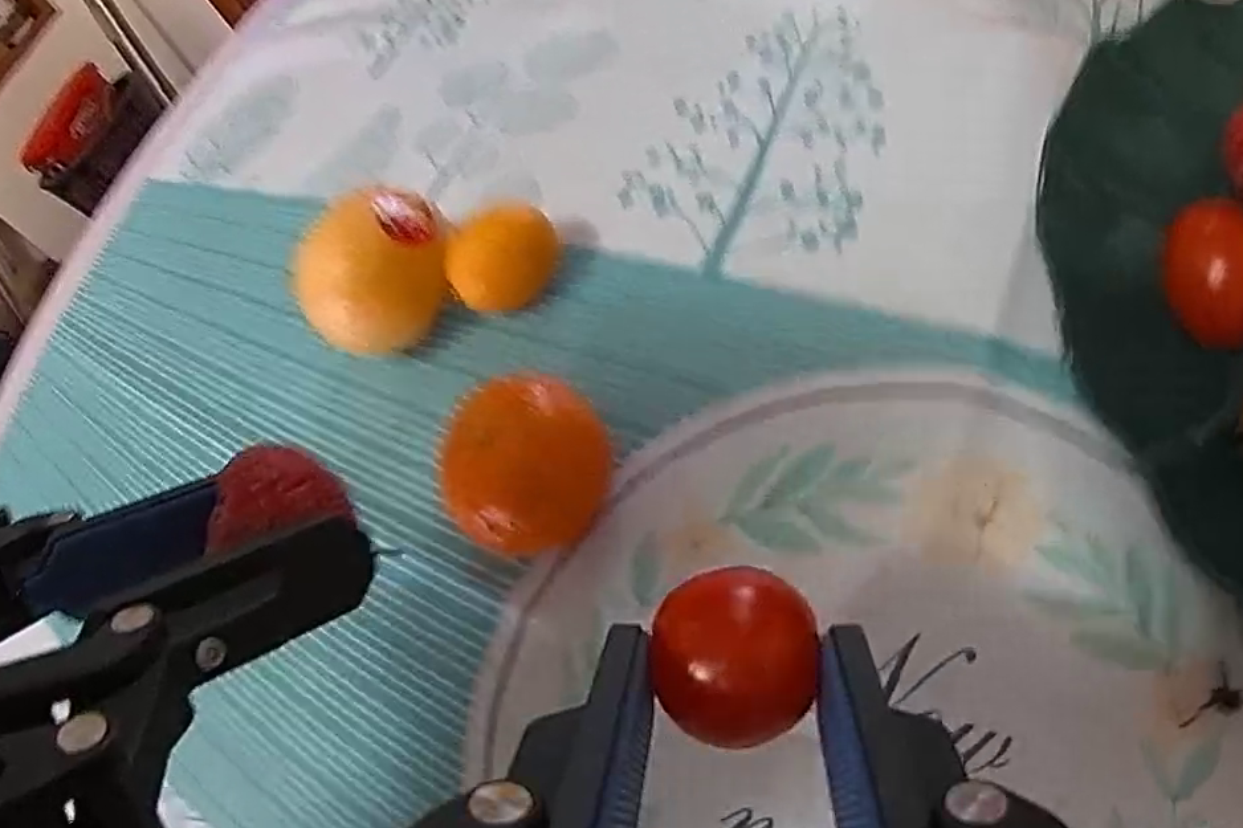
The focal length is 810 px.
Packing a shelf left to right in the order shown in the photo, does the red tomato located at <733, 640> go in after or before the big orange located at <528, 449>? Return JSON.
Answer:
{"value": "after"}
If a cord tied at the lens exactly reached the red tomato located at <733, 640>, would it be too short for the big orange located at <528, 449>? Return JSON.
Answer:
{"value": "yes"}
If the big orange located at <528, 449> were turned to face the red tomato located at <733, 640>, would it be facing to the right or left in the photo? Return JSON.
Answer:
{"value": "right"}
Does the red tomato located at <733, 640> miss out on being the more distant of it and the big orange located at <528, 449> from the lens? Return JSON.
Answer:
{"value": "yes"}
